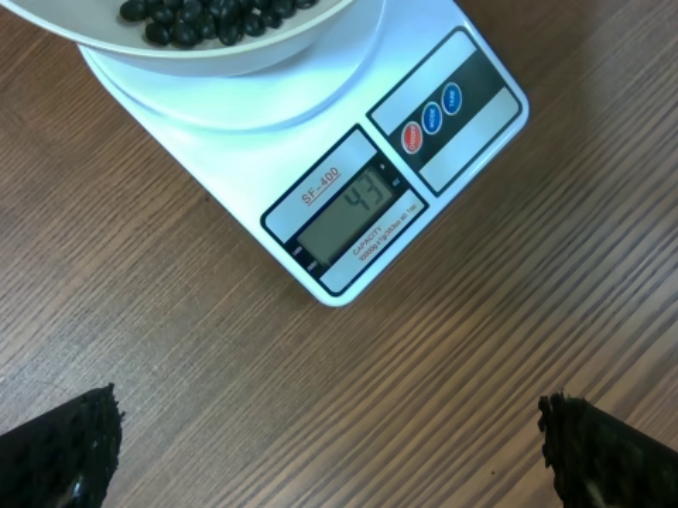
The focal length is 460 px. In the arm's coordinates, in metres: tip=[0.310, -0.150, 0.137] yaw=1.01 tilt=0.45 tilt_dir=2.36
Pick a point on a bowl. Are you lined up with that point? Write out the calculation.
Bowl: pixel (236, 58)
Going straight down, the gripper lands at: (311, 312)
Offset right in the image ≈ -0.029 m
Offset up in the image ≈ 0.093 m
Image right, in the arm's axes = (cos(yaw), sin(yaw)) = (cos(1.01), sin(1.01)) = (0.532, 0.847)
Image up, in the arm's axes = (-sin(yaw), cos(yaw)) = (-0.847, 0.532)
Move = offset right * image right + offset up * image up = -0.029 * (0.532, 0.847) + 0.093 * (-0.847, 0.532) = (-0.094, 0.025) m
Goal = tip + move = (0.310, -0.150) + (-0.094, 0.025) = (0.216, -0.125) m
Length of the move = sqrt((-0.094)^2 + 0.025^2) = 0.097 m
Lined up (within 0.02 m)? 0.097 >= 0.02, so no
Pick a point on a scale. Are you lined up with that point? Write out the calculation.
Scale: pixel (334, 143)
Going straight down, the gripper lands at: (311, 312)
Offset right in the image ≈ 0.008 m
Offset up in the image ≈ 0.085 m
Image right, in the arm's axes = (cos(yaw), sin(yaw)) = (cos(1.01), sin(1.01)) = (0.532, 0.847)
Image up, in the arm's axes = (-sin(yaw), cos(yaw)) = (-0.847, 0.532)
Move = offset right * image right + offset up * image up = 0.008 * (0.532, 0.847) + 0.085 * (-0.847, 0.532) = (-0.068, 0.052) m
Goal = tip + move = (0.310, -0.150) + (-0.068, 0.052) = (0.242, -0.098) m
Length of the move = sqrt((-0.068)^2 + 0.052^2) = 0.086 m
Lined up (within 0.02 m)? 0.086 >= 0.02, so no
